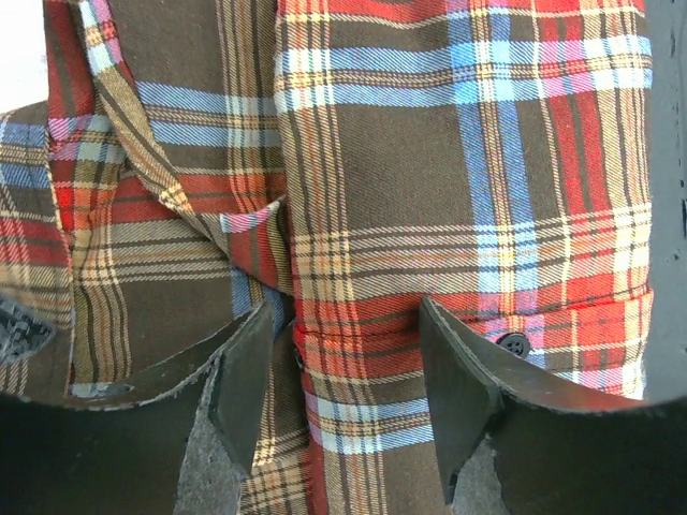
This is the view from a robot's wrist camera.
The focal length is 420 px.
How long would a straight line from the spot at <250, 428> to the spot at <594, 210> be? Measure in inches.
5.4 inches.
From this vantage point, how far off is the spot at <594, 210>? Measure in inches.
6.0 inches.
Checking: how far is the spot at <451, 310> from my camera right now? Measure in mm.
147 millimeters.
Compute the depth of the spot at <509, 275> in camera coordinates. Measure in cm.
14.8 centimeters.
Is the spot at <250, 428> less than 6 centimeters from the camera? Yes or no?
No.
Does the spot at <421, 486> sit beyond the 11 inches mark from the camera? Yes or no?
No.
